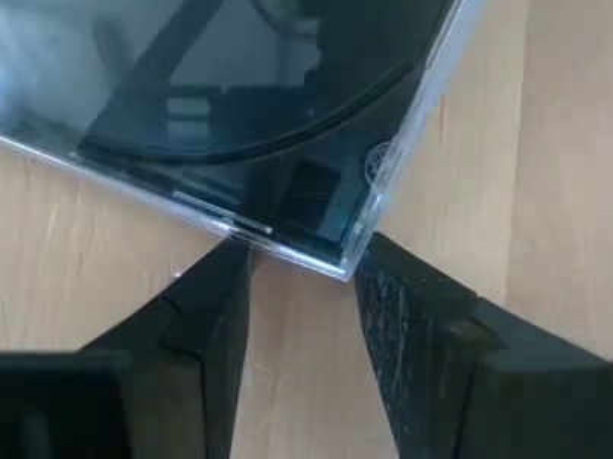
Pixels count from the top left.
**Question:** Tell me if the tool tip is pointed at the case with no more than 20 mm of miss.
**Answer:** no

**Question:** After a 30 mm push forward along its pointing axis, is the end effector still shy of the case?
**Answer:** no

